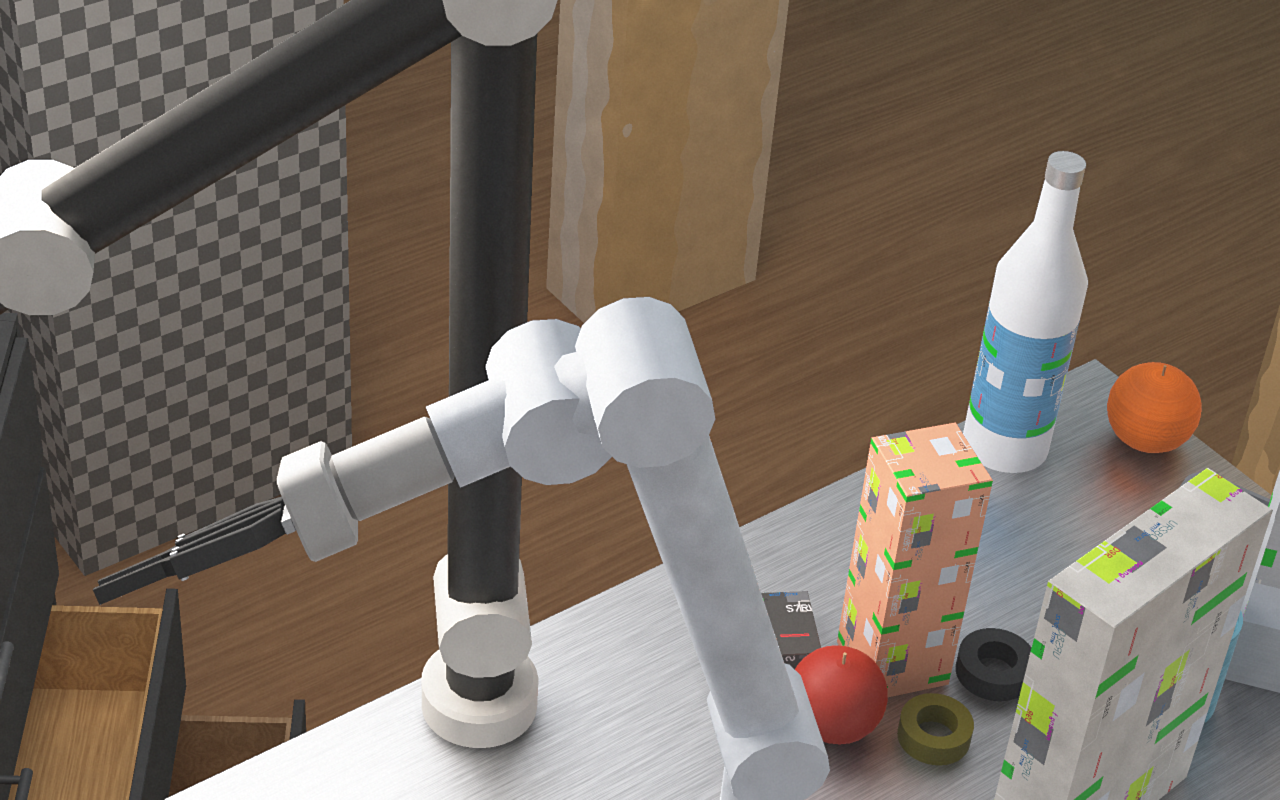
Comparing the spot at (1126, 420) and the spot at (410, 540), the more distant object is the spot at (410, 540).
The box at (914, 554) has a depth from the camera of 1.76 m.
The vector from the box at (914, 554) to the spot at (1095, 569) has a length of 0.20 m.
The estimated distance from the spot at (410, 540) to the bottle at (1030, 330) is 1.46 m.
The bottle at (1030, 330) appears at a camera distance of 1.97 m.
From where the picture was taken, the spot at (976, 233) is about 3.88 m away.
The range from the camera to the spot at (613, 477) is 3.38 m.
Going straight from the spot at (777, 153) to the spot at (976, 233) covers 0.37 m.
